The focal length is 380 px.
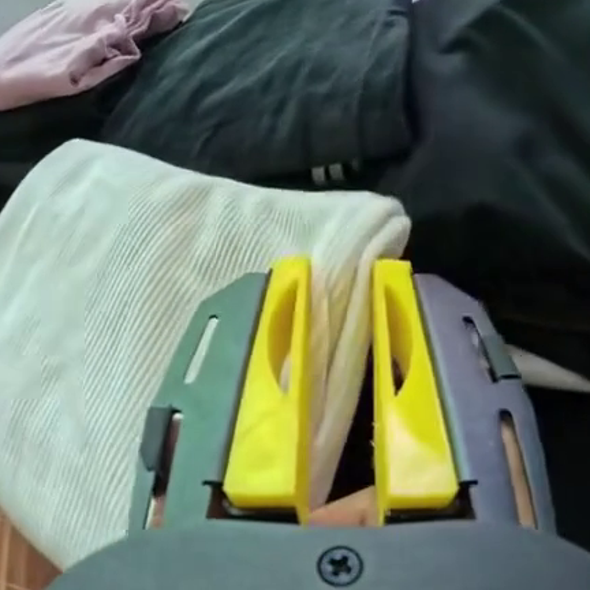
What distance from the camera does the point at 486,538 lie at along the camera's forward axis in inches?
1.72

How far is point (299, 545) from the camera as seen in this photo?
4.8 cm

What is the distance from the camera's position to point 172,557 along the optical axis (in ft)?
0.16

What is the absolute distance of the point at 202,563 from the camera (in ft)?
0.16

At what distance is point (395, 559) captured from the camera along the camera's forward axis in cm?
4.5

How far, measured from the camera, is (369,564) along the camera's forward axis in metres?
0.04

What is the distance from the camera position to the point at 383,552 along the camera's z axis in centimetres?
4.6
